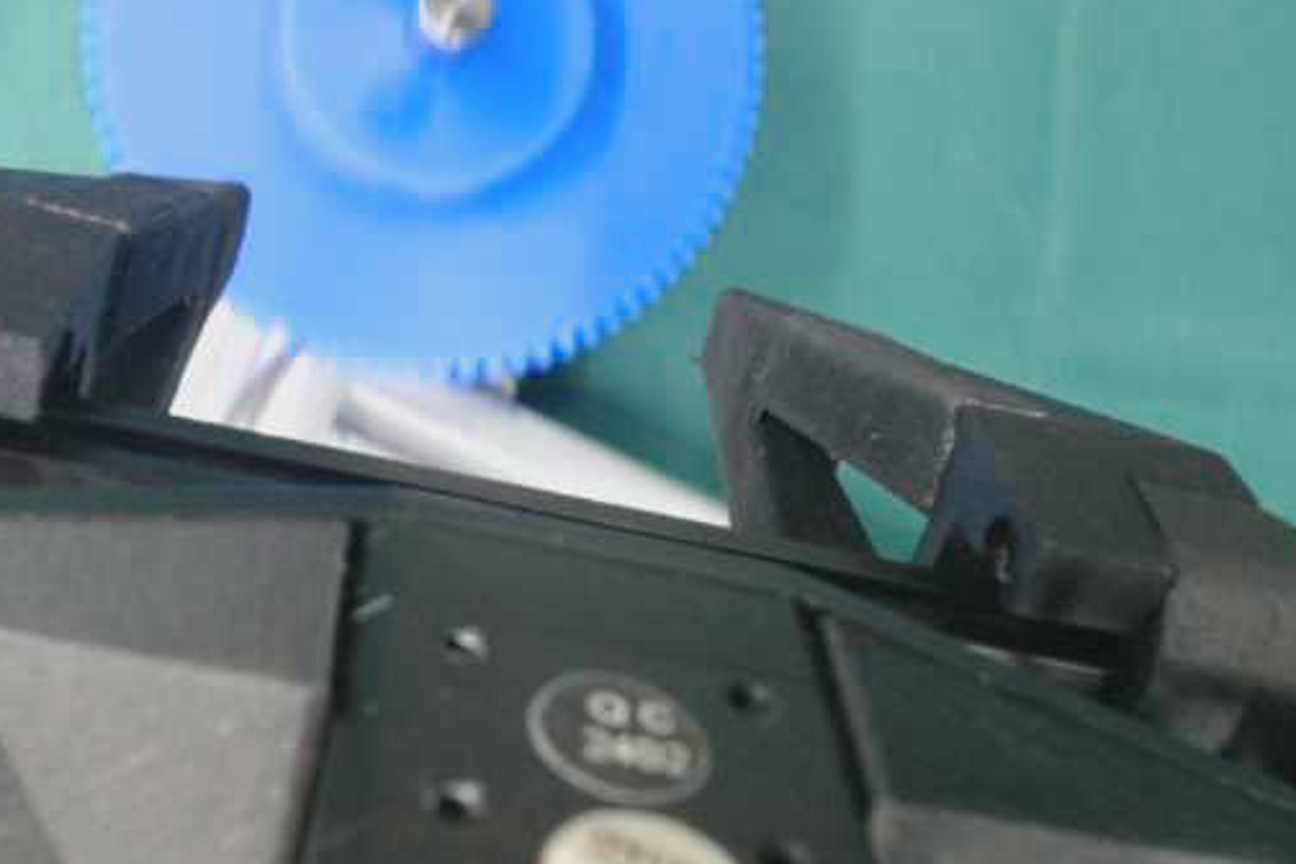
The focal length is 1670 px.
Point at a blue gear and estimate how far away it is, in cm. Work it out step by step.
Position in the image: (477, 209)
Edges: (86, 60), (762, 60)
Span in the image = 762 − 86 = 676 px
True span ≈ 12.0 cm
Depth = focal length × true span ÷ span in the image = 1670 × 12.0 ÷ 676 = 29.6 cm
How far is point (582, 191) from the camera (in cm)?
30.0
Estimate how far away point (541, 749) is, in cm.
8.5
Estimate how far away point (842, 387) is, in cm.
15.9
